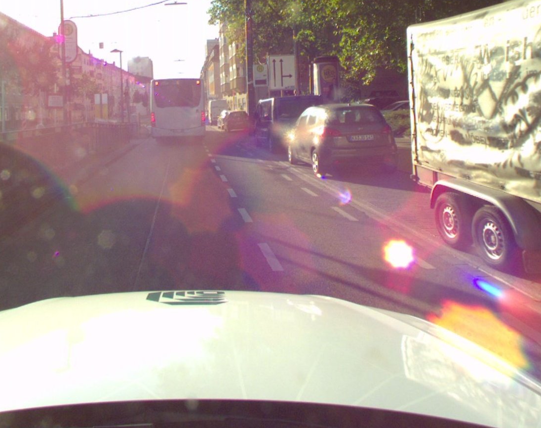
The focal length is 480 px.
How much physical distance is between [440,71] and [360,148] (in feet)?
16.3

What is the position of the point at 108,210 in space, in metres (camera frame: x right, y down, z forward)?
(-2.59, -0.02, 7.42)

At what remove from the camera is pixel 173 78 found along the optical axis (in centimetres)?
2076

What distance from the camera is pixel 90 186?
31.5 ft

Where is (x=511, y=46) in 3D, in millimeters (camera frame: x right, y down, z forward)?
(2091, -1484, 4524)

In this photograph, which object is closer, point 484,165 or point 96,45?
point 484,165

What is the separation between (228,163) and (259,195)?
5435 mm

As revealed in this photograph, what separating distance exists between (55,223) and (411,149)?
4.95 metres

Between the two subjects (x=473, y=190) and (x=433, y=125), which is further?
(x=433, y=125)

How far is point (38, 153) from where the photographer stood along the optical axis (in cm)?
859

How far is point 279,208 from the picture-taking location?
7.74 metres

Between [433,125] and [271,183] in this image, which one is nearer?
[433,125]

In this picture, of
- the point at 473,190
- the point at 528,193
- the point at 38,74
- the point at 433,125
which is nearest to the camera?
the point at 528,193

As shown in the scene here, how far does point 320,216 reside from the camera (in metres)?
7.16

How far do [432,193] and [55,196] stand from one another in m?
5.86

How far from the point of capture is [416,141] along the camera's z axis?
6633 millimetres

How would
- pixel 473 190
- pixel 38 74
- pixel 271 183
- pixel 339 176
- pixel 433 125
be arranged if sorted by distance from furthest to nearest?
pixel 38 74, pixel 339 176, pixel 271 183, pixel 433 125, pixel 473 190

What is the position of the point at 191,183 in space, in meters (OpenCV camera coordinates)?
(-1.72, -0.61, 10.14)

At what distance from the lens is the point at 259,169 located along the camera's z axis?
41.1ft

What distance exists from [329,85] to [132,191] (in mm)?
21383

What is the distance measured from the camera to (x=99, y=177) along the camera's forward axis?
11.0m

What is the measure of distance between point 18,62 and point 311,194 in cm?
2987

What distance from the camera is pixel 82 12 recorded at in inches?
1147
